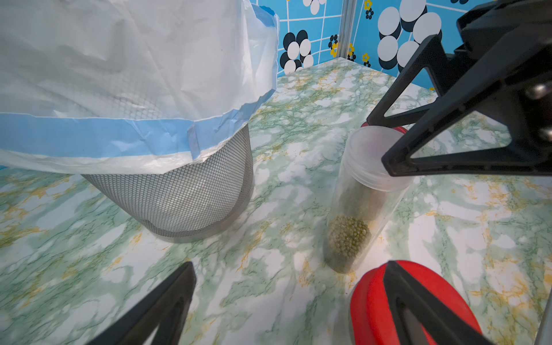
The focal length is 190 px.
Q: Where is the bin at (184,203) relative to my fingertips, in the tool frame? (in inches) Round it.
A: left: 5 inches / down: 2 inches / forward: 5 inches
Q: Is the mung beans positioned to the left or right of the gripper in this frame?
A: right
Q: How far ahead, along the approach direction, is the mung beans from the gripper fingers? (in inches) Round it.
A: about 3 inches
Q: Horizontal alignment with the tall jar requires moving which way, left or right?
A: right
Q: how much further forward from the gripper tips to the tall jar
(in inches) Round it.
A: about 3 inches
